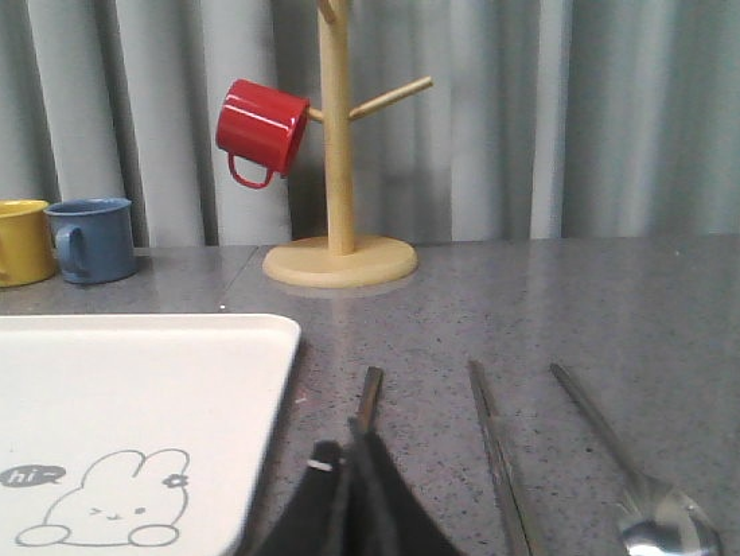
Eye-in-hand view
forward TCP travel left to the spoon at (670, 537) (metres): 0.115
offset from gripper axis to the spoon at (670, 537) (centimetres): 12.5 to the right and 10.4 down
